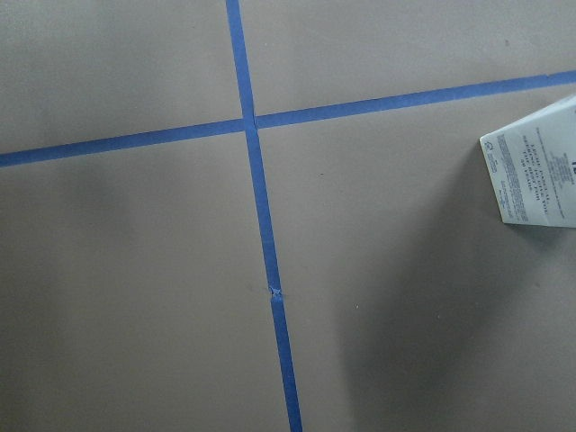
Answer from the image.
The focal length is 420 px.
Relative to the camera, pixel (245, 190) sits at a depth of 32.3 centimetres.
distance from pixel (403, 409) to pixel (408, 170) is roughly 18.9 centimetres
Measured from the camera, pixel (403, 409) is 33.1 centimetres away.
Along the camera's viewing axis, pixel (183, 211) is 32.4 centimetres out.
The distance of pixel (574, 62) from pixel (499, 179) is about 11.1 centimetres.
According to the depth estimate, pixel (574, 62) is 32.0 centimetres from the camera.
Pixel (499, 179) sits 31.2 centimetres from the camera.
